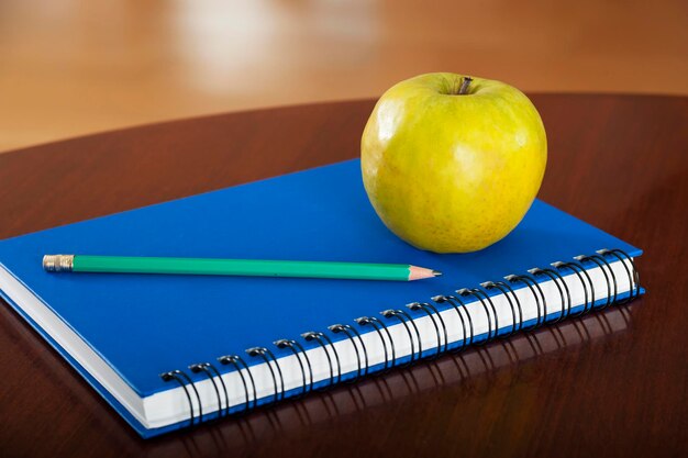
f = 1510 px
Would a 10 cm slot accommodate the apple located at [453, 160] widthwise? Write 1 for yes and 0 for no.
Answer:
1
Any idea how wide the pencil located at [231, 268] is? [centimeters] Tell me briefly.
Answer:
Something like 0.6 cm.
Actual length of the pencil located at [231, 268], please. [centimeters] Tell me briefly.
Answer:
Around 17.8 cm, longest side.
What's the z-distance of the apple located at [453, 160] from the camera? [centimeters] Tell me briefly.
Answer:
Its depth is about 66.6 cm.
